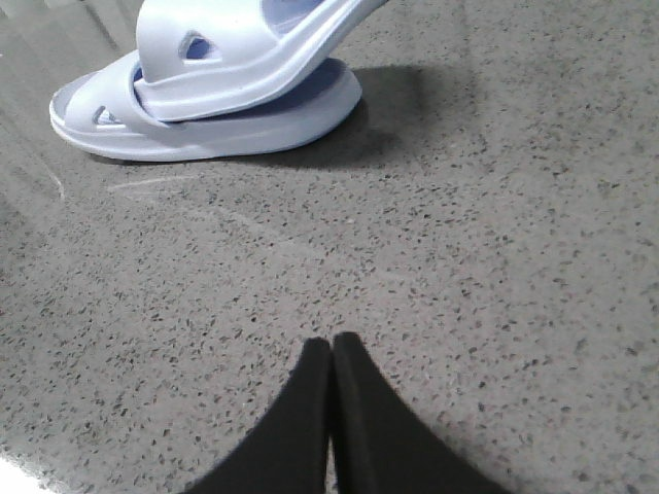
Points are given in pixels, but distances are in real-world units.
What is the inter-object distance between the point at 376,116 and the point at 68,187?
0.741 ft

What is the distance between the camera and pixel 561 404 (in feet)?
0.485

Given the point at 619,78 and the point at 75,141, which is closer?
the point at 619,78

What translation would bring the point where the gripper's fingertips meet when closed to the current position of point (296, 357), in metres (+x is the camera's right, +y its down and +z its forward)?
(-0.015, 0.014, 0.074)

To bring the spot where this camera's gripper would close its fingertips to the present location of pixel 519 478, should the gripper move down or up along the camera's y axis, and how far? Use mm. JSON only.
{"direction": "down", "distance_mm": 34}

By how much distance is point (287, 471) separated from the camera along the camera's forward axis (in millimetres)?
65

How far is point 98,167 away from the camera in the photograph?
1.212 feet

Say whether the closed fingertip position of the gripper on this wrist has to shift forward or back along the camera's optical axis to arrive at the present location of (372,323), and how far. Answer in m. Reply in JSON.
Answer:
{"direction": "forward", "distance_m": 0.073}

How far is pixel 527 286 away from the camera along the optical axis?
0.179 meters

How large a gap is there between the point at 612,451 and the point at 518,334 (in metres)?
0.043

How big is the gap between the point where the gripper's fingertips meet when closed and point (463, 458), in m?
0.058

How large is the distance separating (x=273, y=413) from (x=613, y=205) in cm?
16.4

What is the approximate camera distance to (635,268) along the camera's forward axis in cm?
17.1

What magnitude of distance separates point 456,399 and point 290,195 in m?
0.143

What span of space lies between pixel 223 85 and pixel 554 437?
0.199 m

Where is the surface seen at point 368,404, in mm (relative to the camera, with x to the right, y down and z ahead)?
(6, 28, 83)

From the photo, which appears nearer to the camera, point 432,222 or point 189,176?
point 432,222

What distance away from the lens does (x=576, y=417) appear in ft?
0.472

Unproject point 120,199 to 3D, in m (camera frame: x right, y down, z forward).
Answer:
(-0.136, -0.024, 0.324)

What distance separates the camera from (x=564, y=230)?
7.52 inches

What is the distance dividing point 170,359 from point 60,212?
0.183m

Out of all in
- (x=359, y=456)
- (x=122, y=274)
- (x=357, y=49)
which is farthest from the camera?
(x=357, y=49)

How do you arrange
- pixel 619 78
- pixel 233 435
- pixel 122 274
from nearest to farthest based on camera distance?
pixel 233 435 → pixel 619 78 → pixel 122 274

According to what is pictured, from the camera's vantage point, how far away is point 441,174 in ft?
0.776

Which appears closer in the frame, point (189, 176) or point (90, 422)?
point (90, 422)

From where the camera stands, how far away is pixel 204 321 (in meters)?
0.221

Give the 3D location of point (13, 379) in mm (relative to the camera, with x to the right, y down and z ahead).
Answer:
(-148, 66, 236)
